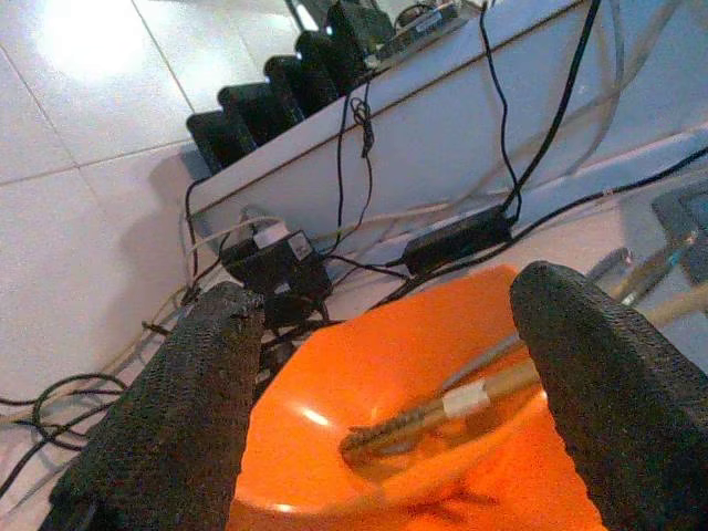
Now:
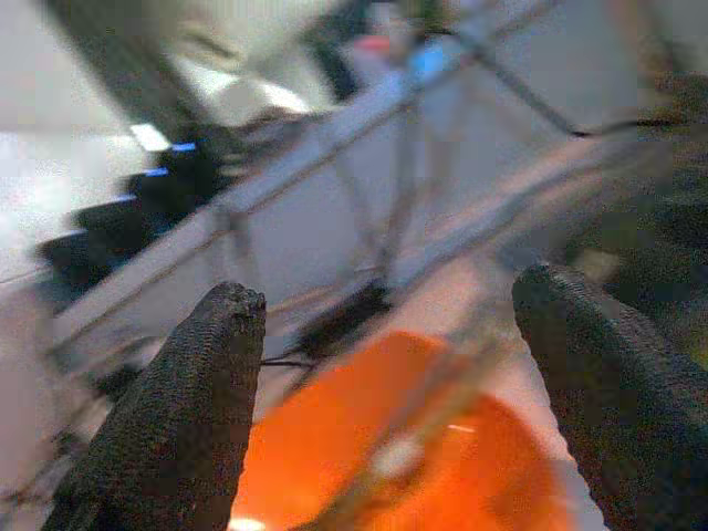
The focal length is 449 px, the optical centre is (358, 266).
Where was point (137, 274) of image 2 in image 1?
[266, 159]
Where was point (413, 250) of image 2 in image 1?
[553, 181]
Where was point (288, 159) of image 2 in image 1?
[433, 55]
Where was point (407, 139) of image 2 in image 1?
[580, 45]
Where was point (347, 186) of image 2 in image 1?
[494, 95]
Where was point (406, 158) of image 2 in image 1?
[573, 70]
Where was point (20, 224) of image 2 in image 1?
[175, 94]
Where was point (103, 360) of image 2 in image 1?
[228, 233]
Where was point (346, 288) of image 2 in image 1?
[468, 209]
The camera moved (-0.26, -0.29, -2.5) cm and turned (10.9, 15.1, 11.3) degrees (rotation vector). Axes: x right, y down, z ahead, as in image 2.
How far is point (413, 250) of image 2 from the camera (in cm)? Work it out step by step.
Same point in image 1: (553, 181)
Lens distortion: small
With the camera's turn undone = (553, 181) rotated by (-10.9, -15.1, -11.3) degrees = (412, 248)
Disparity in y = 248 - 250 = -2 px, too small to triangulate
Depth by eye ≈ 56.5 cm
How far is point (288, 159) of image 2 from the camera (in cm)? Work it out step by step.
Same point in image 1: (433, 55)
Lens distortion: small
With the camera's turn undone = (433, 55) rotated by (-10.9, -15.1, -11.3) degrees = (281, 153)
Disparity in x = 281 - 288 = -7 px, too small to triangulate
Depth by eye ≈ 53.4 cm
